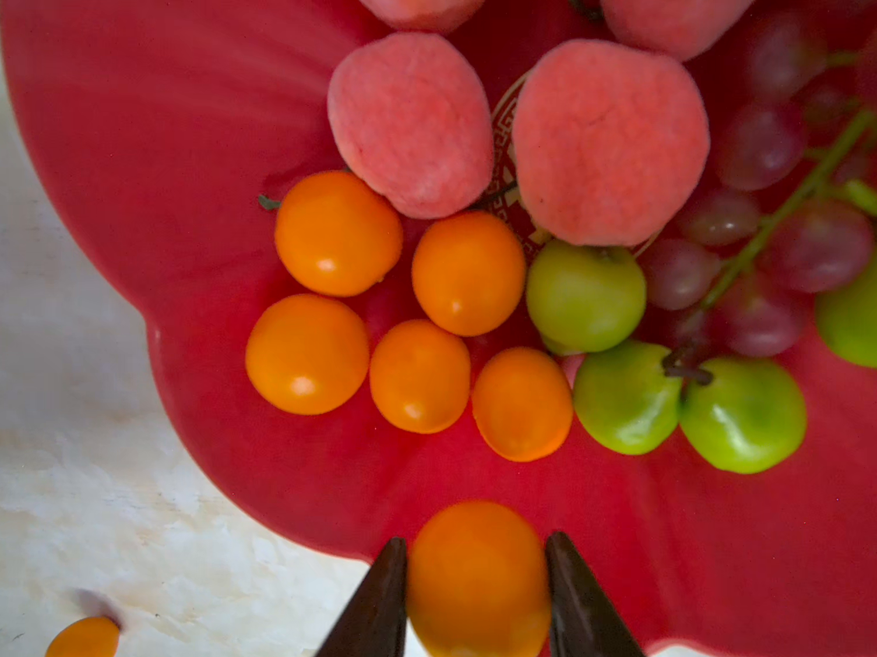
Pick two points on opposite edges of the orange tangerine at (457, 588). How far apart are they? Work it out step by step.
Actual span ~ 2.9 cm
Opposite edges: (408, 588), (548, 588)
Span in the image = 548 - 408 = 140 px
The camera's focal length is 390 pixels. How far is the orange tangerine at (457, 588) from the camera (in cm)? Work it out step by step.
Depth = focal length * actual span / span in the image = 390 * 2.9 / 140 = 8.1 cm
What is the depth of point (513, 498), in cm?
13.0
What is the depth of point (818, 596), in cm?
10.0
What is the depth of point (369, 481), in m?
0.125
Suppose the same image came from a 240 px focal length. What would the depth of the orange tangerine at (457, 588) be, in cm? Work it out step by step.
Depth = focal length * actual span / span in the image = 240 * 2.9 / 140 = 5.0 cm
